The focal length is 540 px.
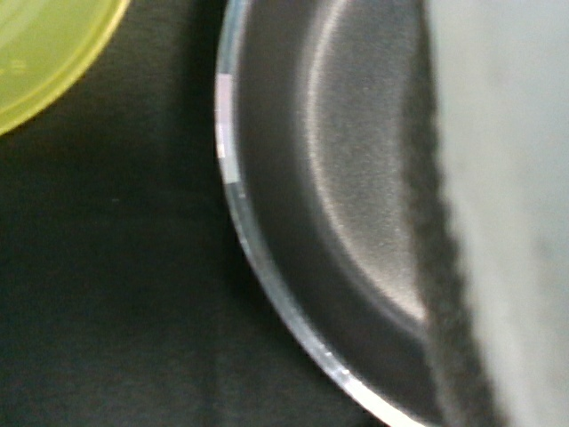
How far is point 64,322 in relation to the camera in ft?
0.678

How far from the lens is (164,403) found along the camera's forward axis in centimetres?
20.6

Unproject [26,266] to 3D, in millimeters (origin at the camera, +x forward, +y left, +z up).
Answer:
(207, 98, -20)

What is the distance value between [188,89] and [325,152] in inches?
2.27

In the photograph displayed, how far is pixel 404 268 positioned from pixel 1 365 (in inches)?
6.17

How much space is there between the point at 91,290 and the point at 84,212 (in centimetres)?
3.0

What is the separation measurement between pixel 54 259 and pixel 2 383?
51mm

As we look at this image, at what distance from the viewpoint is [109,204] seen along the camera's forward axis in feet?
0.678

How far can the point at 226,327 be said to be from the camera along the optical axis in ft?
0.673

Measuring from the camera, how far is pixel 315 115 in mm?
202

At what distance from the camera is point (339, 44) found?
0.203m

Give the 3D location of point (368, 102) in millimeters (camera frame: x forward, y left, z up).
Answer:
(203, -31, 42)

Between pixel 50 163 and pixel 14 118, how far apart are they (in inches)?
0.84

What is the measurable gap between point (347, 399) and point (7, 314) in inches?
5.21

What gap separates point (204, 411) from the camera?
8.08 inches

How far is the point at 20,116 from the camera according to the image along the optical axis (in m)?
0.192

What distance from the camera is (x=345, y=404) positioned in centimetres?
20.3

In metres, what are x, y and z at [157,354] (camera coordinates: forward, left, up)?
(0.206, 0.048, -0.053)
